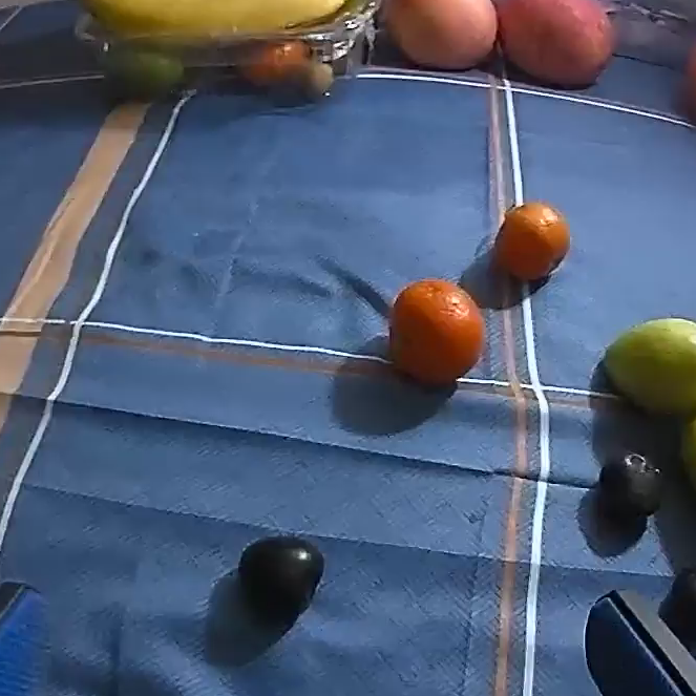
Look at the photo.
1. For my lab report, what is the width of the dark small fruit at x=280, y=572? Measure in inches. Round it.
1 inch
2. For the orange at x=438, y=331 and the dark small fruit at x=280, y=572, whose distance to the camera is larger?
the orange
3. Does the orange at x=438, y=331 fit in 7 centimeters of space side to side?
yes
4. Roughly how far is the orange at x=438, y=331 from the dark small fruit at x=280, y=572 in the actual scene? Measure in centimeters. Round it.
11 centimeters
